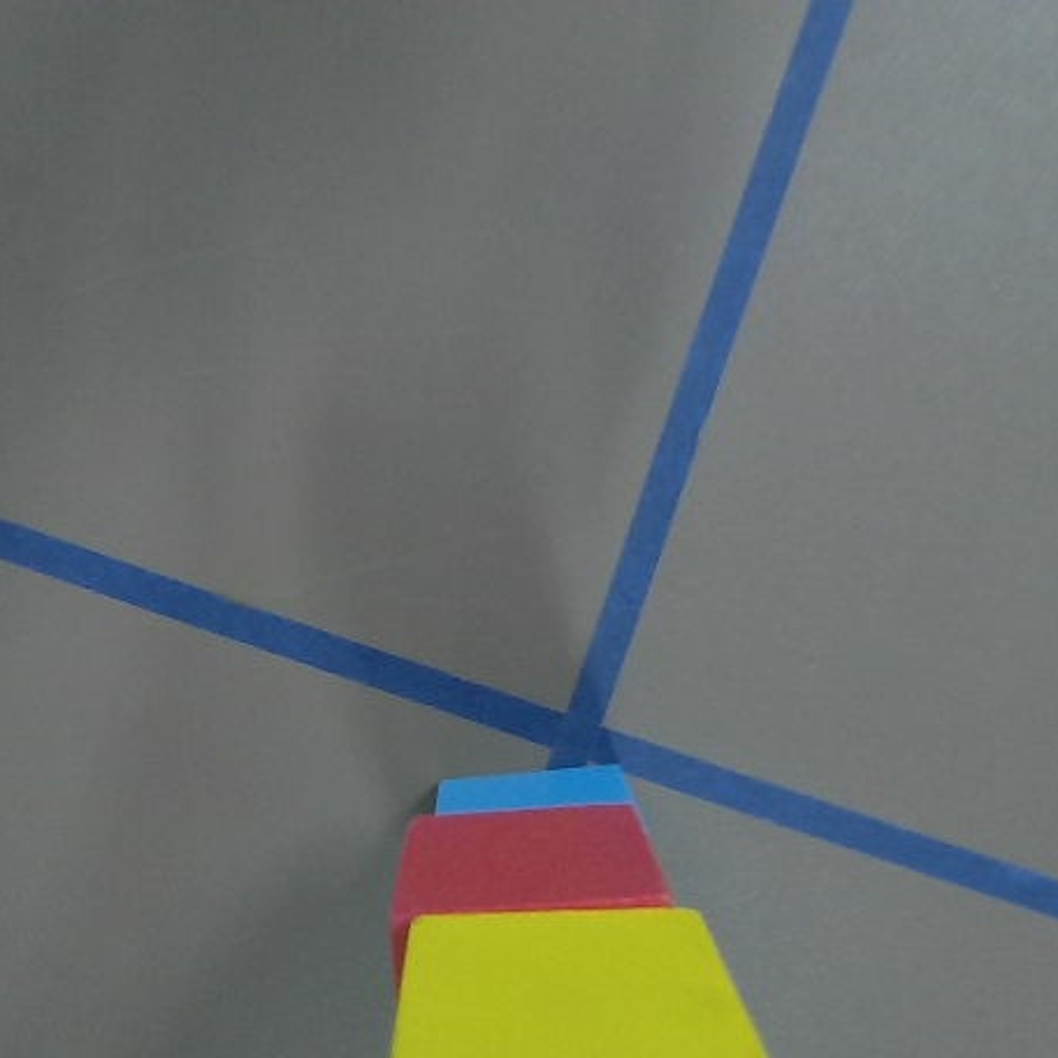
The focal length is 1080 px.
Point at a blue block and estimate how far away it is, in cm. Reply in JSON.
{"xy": [458, 790], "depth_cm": 27.2}
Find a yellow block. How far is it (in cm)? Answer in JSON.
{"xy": [602, 1010], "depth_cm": 15.2}
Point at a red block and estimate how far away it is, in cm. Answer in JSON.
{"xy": [537, 859], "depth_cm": 20.2}
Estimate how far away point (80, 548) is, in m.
0.275
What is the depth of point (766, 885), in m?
0.287
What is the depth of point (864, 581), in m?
0.279
